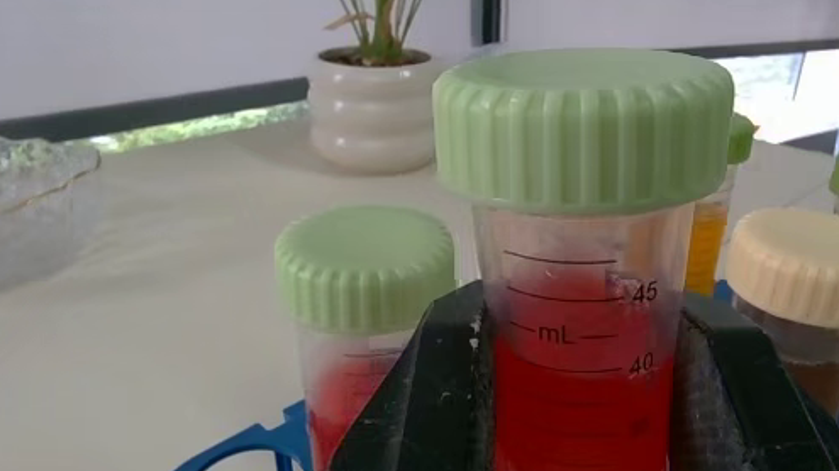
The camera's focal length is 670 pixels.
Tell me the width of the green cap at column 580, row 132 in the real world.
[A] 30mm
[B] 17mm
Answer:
A
